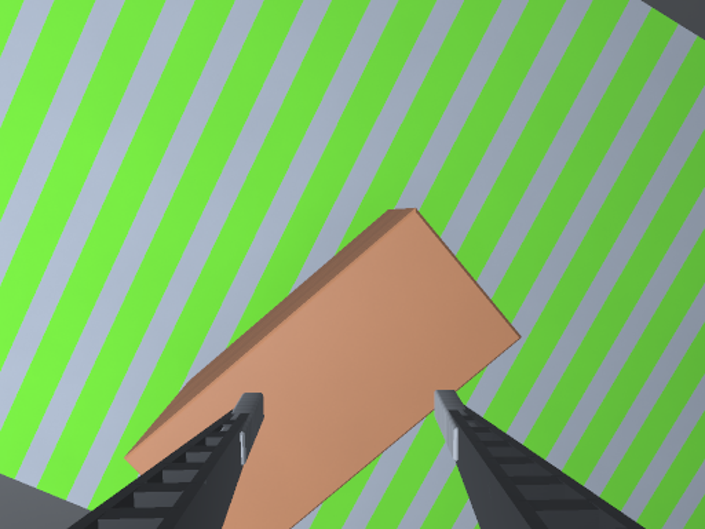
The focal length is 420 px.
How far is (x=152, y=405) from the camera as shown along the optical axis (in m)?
0.198

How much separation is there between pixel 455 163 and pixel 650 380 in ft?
0.483

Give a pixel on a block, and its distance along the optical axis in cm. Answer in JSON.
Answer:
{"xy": [340, 369], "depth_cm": 13.3}

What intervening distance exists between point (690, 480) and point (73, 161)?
33.8 cm

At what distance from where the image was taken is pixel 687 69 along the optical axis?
0.631 ft

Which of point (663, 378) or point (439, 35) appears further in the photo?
point (663, 378)

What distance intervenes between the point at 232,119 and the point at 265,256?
0.204ft

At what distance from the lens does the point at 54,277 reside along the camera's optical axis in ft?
0.620

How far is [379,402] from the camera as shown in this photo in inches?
5.33

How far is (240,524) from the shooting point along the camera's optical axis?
13.8 cm

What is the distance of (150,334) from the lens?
0.194 m

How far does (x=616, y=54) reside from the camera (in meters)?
0.190

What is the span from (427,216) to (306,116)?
0.232ft

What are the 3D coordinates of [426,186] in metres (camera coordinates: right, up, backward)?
(0.034, 0.036, -0.193)

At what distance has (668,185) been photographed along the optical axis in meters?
0.198

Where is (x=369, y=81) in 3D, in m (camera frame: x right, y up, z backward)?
(0.008, 0.081, -0.186)

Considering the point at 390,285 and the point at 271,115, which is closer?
the point at 390,285
